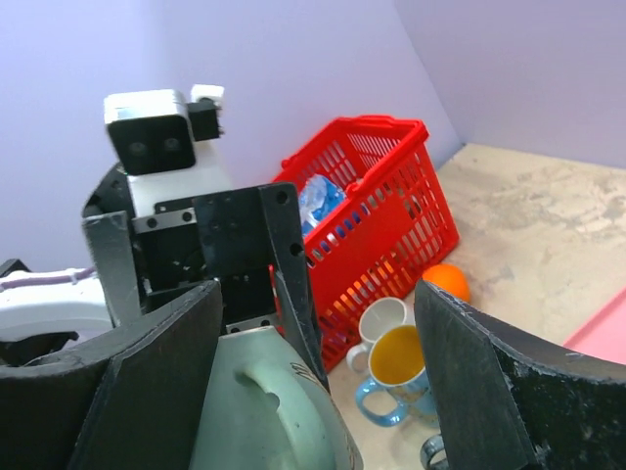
Question: Judging by the camera view, is the pink tray at pixel (x=601, y=338) farther away than 700mm from the gripper's fingertips, straight-line?
Answer: no

Question: gripper left of the mug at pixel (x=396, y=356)?
Answer: yes

